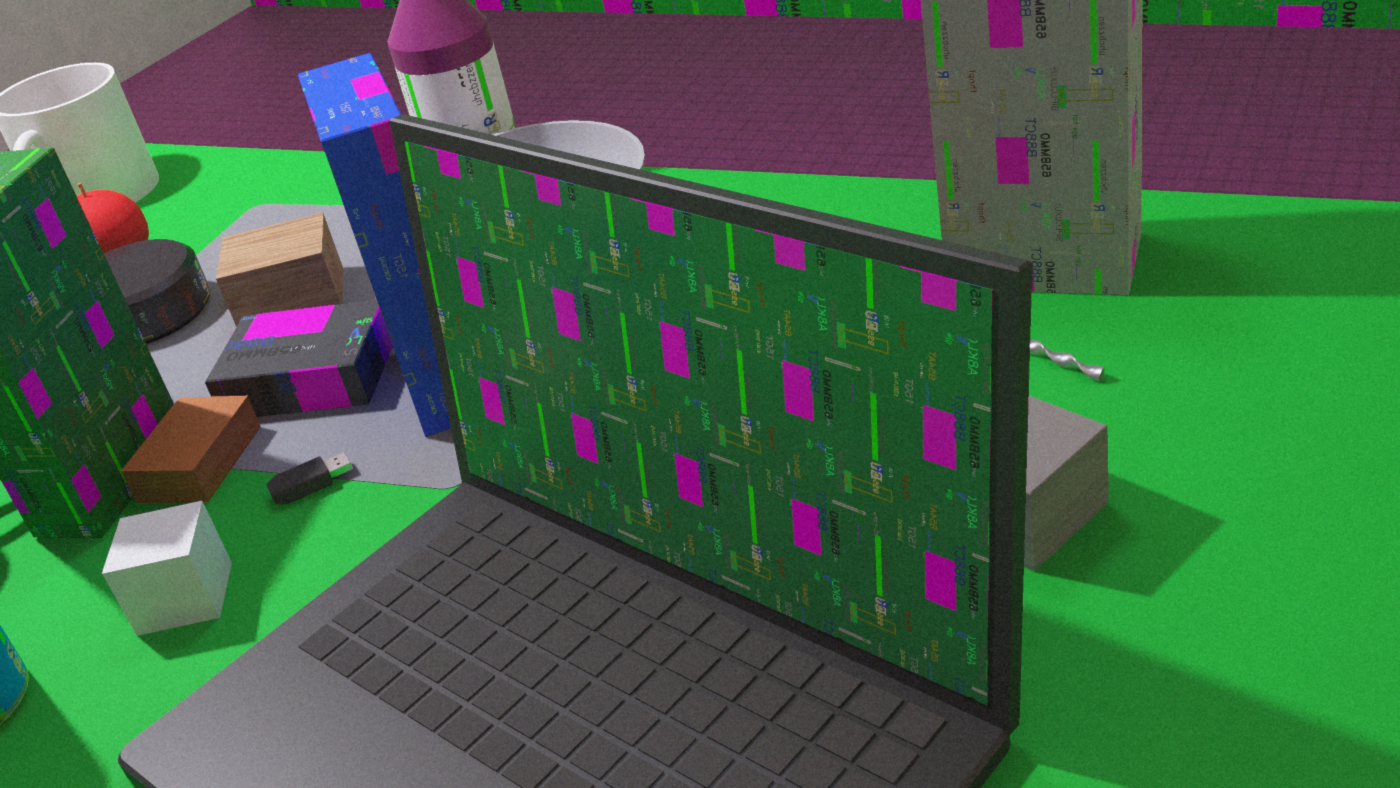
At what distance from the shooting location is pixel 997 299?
1.479 ft

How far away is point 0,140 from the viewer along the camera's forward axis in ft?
11.596

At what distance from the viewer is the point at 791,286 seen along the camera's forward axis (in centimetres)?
50.7

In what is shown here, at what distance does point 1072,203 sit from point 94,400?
1.689 ft

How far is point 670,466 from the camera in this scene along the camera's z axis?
0.598 meters

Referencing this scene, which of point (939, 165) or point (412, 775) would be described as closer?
point (412, 775)

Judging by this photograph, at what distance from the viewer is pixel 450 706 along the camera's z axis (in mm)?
590

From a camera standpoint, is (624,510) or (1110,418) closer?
(624,510)

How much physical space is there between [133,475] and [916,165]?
2089 mm

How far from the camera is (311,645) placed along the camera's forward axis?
2.084ft

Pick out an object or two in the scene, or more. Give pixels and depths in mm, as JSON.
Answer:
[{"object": "laptop", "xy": [665, 508], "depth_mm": 613}, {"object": "block", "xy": [280, 268], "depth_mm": 883}]

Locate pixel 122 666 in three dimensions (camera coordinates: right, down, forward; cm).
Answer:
(-26.6, 12.5, 66.5)

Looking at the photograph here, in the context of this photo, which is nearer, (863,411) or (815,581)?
(863,411)

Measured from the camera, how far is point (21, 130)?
104.6cm

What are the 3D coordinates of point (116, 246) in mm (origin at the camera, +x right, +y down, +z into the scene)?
(-394, -99, 975)

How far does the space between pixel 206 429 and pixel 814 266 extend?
16.50 inches

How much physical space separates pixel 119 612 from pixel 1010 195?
1.618 feet

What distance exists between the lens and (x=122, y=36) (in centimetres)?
380.2
